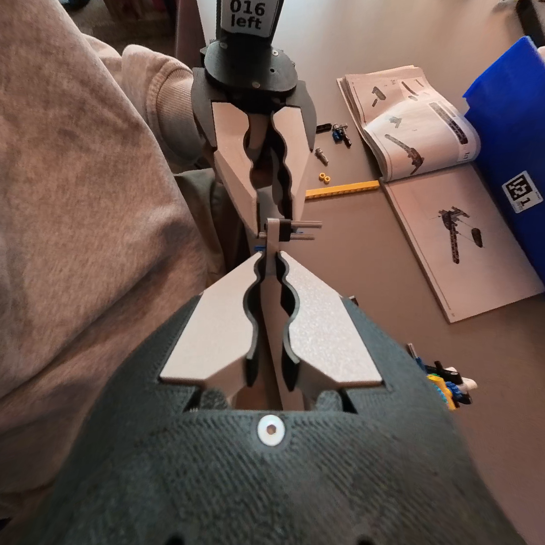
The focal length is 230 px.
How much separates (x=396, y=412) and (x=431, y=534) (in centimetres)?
2.2

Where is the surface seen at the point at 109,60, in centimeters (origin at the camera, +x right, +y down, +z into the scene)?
(-16.5, -21.5, 23.3)

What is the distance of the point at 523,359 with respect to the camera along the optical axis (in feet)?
0.821

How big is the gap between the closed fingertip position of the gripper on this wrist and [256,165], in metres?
0.105

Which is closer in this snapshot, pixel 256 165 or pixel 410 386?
pixel 410 386

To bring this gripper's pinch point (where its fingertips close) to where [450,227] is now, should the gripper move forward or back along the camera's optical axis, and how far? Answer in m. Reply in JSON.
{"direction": "forward", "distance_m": 0.133}

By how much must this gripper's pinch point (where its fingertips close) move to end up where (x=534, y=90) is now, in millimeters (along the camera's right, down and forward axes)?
(265, -169, 79)

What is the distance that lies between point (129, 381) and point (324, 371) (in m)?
0.054

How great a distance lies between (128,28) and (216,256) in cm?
186.6

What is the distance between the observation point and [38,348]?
0.165 meters

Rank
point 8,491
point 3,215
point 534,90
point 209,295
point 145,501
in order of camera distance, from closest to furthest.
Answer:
1. point 145,501
2. point 209,295
3. point 3,215
4. point 8,491
5. point 534,90

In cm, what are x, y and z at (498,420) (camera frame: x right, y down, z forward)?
(23.1, 15.2, 23.5)

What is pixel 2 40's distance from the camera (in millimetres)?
141

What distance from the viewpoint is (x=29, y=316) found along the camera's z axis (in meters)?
0.163

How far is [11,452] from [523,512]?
45.0 cm

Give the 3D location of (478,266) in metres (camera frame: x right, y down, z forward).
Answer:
(0.247, -0.007, 0.273)

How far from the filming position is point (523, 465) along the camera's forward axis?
0.225 meters

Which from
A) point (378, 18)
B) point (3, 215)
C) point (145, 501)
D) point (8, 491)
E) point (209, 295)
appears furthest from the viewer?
point (378, 18)

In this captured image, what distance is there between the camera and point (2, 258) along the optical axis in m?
0.143

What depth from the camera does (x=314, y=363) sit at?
0.224ft

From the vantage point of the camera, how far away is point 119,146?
19.2 cm

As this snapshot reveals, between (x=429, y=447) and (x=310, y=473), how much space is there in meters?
0.028

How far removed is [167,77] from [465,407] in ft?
1.525

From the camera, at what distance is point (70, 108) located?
16.7 cm

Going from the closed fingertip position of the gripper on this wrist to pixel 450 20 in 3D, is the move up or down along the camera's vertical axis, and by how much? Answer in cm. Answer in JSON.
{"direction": "up", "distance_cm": 40.6}

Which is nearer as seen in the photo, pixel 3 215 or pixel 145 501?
pixel 145 501

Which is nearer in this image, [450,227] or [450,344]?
[450,344]
